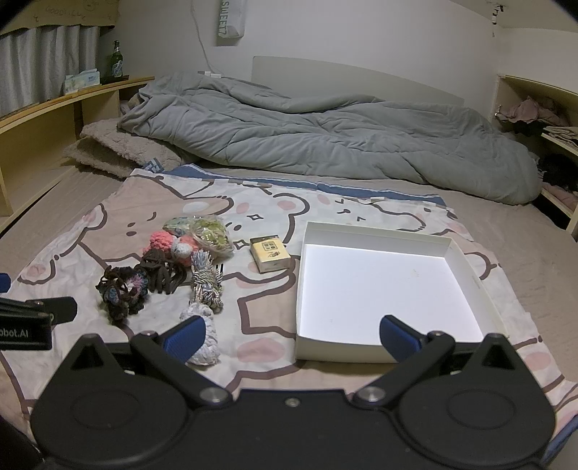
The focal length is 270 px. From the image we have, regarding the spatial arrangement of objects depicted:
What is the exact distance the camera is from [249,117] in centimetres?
91.7

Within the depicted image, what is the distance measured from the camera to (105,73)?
961 millimetres

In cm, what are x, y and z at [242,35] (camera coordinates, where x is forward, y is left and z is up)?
(100.0, 26.4, 106.9)

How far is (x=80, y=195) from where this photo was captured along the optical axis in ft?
2.041

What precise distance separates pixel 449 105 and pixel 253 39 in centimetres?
102.9

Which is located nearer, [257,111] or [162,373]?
[162,373]

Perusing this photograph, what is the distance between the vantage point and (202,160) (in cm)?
90.7

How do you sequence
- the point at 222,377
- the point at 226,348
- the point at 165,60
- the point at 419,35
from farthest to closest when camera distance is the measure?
the point at 165,60 → the point at 419,35 → the point at 226,348 → the point at 222,377

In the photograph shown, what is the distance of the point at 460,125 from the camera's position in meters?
1.017

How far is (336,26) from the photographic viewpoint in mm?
975

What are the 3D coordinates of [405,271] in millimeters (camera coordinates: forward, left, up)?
(479, -209, -40)

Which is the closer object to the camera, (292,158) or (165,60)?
(292,158)

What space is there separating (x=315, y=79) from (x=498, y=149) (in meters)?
0.947

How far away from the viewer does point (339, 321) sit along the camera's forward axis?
1.226ft

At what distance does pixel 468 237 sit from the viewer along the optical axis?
1.925 feet

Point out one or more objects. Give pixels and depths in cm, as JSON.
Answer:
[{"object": "rumpled grey duvet", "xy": [324, 138], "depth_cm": 88.9}, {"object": "small yellow box", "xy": [270, 253], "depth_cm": 45.7}, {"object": "empty white shallow box", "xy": [379, 286], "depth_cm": 44.2}]

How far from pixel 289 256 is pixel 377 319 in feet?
0.647

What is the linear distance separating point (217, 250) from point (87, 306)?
0.249 meters
